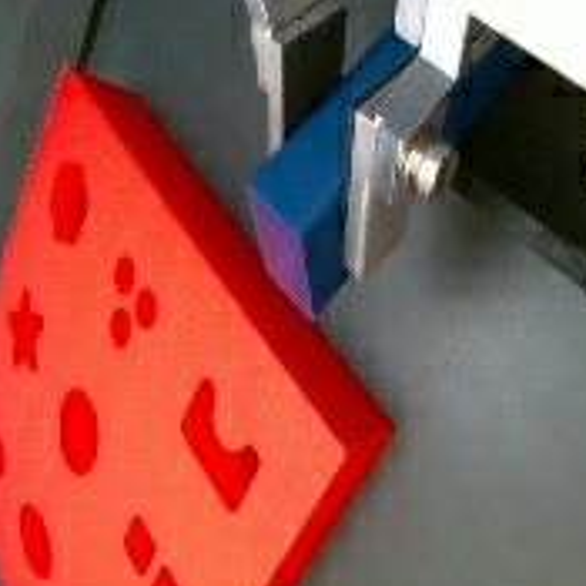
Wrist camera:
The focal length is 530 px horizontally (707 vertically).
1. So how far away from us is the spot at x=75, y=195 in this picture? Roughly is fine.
12 inches.
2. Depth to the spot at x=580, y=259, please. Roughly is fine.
6 inches.
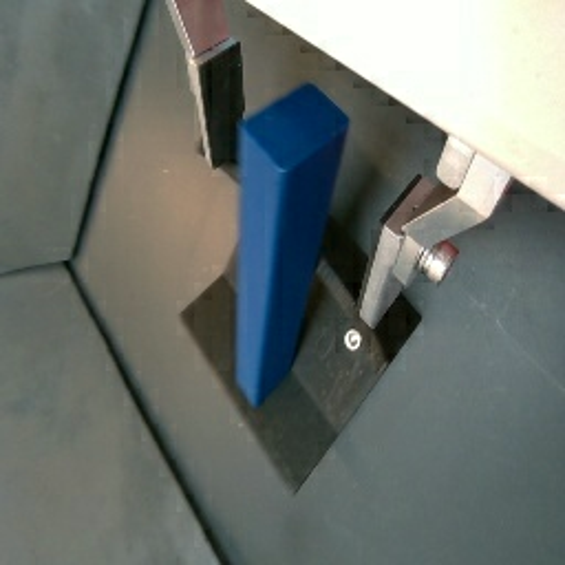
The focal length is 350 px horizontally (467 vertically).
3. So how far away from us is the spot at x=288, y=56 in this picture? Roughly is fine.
9 inches.
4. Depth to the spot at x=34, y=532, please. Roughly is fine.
12 inches.
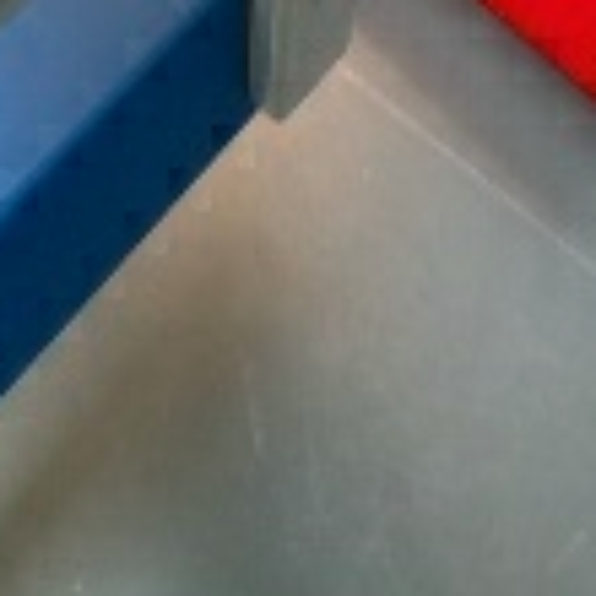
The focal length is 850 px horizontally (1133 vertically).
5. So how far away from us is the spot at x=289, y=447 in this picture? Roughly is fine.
7 inches.
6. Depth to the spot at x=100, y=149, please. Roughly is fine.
5 inches.
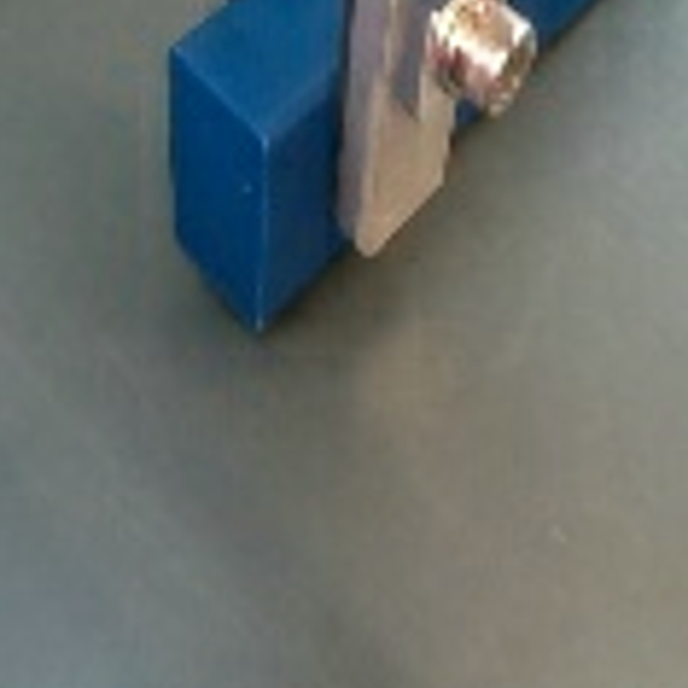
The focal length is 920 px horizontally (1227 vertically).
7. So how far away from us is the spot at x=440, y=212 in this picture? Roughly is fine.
7 inches.
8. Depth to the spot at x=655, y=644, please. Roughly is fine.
5 inches.
